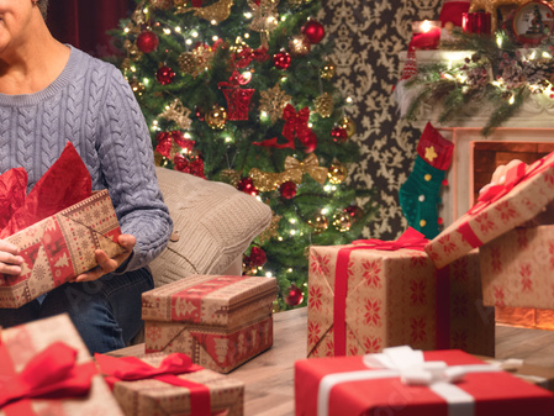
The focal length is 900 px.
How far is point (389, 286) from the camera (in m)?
1.639
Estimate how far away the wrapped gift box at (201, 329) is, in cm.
175.4
